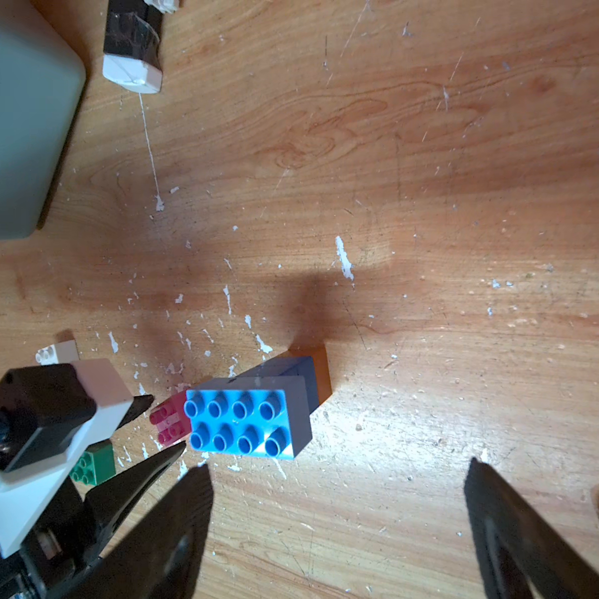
Input: gripper pushed 2.5 centimeters where it points... still short of the blue building block located at (x=249, y=420)? True or false?
Output: True.
Input: What's the forward offset of the pink lego brick located at (x=169, y=422) from the fingertips along the tool axis?
Output: 12.3 centimeters.
Input: Give the lateral move that would center the gripper on the blue building block located at (x=249, y=420).
Output: 4.5 centimeters left.
Input: Would the gripper have to move left or right to meet the pink lego brick located at (x=169, y=422)?
Output: Left.
